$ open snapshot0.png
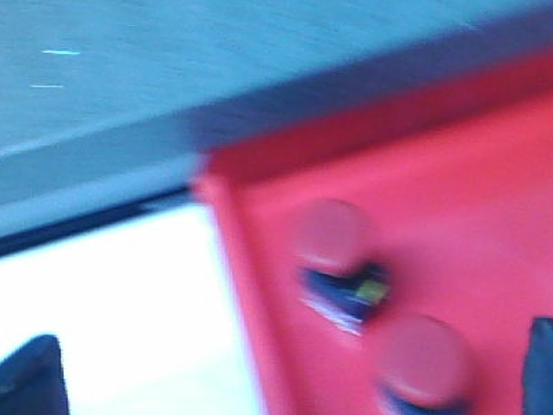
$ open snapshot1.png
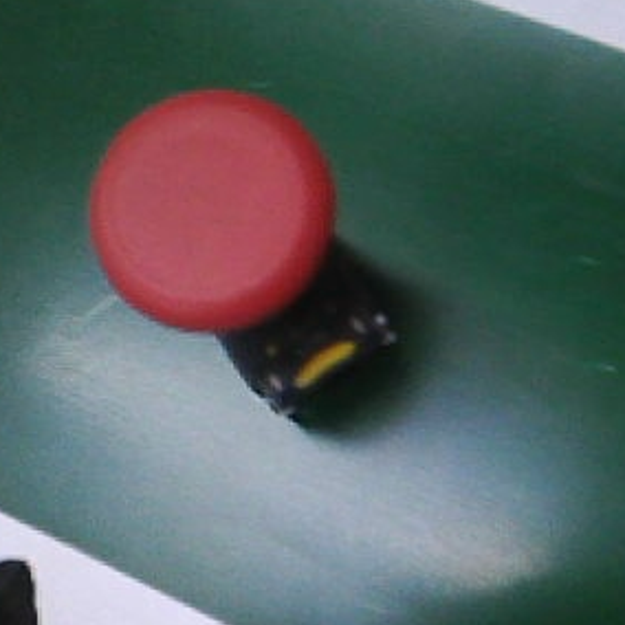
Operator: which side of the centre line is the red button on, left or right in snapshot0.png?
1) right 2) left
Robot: 1
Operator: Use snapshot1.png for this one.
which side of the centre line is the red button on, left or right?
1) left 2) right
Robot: 1
